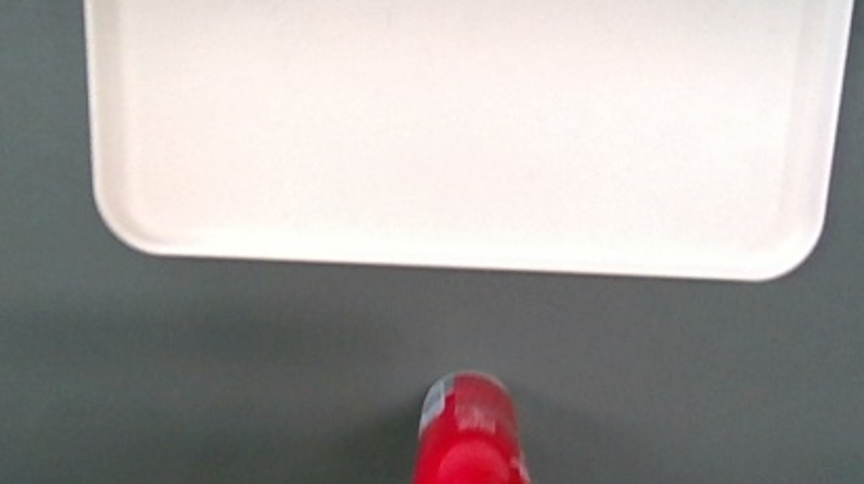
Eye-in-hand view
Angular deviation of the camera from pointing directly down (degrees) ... 6
